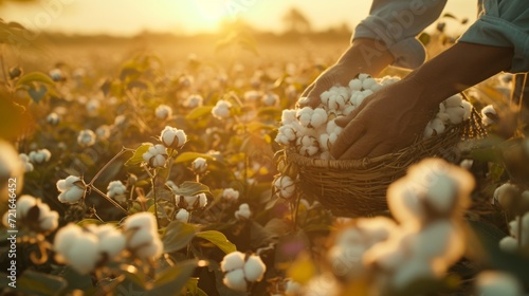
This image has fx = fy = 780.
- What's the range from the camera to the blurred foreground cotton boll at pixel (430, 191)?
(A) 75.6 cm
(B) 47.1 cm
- A
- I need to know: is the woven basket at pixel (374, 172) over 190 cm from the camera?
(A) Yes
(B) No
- B
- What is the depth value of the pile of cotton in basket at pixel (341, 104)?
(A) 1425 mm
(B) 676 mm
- A
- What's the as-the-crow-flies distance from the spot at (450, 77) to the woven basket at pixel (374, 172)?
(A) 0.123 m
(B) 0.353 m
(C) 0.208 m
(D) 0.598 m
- C
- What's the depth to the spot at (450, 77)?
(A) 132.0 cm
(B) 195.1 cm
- A
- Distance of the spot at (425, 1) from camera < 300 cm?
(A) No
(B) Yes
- B
